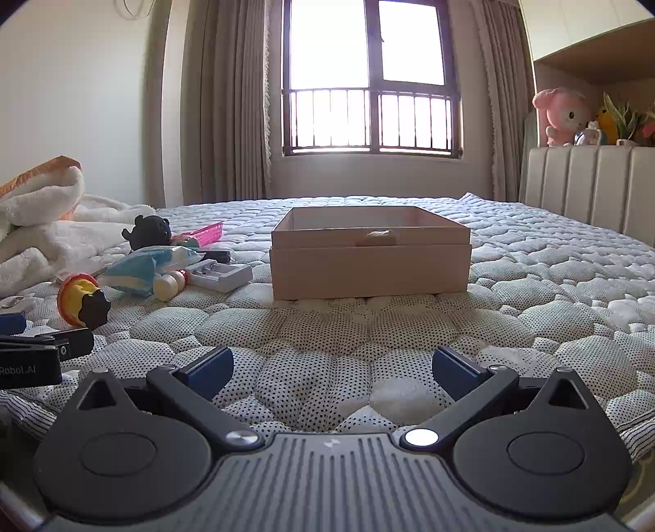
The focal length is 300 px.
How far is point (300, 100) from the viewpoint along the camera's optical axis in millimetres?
2065

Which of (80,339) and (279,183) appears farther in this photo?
(279,183)

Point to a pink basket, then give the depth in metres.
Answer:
(205, 233), 0.518 metres

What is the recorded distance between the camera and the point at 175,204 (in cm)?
156.0

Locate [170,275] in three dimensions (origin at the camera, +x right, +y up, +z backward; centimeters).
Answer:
(-17.5, 0.1, -29.7)

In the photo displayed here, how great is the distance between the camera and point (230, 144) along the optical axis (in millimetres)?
1962

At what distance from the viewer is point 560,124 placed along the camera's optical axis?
1.07 m

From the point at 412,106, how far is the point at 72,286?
7.977 ft

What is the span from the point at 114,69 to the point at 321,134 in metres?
1.58

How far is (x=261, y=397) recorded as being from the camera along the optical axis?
0.492 feet

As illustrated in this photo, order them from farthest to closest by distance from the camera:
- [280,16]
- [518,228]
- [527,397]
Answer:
[280,16] > [518,228] > [527,397]

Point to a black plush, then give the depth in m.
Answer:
(150, 231), 0.426 m

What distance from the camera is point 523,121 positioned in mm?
1783

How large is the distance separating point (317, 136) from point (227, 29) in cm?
118.4

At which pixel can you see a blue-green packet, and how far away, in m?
(152, 268), 0.300 m

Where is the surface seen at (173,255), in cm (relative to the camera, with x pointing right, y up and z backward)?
(-19.3, 2.6, -33.6)

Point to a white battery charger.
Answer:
(221, 274)

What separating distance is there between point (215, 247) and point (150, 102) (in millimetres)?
1401

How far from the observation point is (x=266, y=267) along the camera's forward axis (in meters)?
0.39

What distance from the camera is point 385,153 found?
2.11 metres

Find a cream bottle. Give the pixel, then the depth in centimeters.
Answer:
(168, 287), 28.7 centimeters

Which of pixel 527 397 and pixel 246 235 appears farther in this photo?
pixel 246 235
